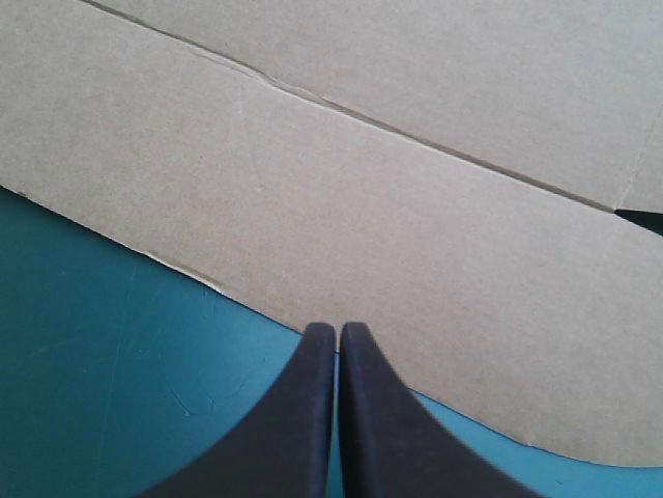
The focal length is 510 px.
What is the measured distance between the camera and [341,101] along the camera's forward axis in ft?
0.84

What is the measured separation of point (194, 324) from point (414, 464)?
0.17 metres

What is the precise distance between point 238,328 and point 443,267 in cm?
9.4

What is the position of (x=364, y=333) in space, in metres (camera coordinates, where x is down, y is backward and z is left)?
(0.023, -0.111, -0.007)

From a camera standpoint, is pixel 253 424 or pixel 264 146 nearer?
pixel 253 424

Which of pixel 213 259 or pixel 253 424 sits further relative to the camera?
pixel 213 259

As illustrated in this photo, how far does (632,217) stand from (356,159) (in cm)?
12.7

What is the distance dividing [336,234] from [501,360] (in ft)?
0.29

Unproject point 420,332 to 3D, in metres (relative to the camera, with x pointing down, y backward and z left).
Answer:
(0.045, -0.217, -0.038)

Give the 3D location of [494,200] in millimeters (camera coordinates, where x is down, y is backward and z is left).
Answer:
(-11, -237, -76)

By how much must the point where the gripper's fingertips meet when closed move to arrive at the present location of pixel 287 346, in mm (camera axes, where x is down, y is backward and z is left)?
(20, -97, 20)

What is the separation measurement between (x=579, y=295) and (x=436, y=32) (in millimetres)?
152

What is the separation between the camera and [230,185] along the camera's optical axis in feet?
0.80

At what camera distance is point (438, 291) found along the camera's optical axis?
0.22m

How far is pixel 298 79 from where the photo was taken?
26.3 centimetres

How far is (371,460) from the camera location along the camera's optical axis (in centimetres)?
6.8

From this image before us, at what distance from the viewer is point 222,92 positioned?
261 mm

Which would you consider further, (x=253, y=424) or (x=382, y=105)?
(x=382, y=105)

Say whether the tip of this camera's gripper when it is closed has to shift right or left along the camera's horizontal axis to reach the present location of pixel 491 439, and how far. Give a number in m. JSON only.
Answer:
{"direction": "right", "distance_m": 0.063}

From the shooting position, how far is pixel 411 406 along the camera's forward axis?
0.273 feet

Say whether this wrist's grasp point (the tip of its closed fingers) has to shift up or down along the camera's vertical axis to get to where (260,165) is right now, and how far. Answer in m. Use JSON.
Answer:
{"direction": "up", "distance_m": 0.061}

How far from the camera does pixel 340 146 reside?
0.25 metres

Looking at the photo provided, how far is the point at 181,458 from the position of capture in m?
0.21

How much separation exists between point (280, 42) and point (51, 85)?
12.0 cm

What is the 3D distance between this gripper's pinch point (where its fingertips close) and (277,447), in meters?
0.05
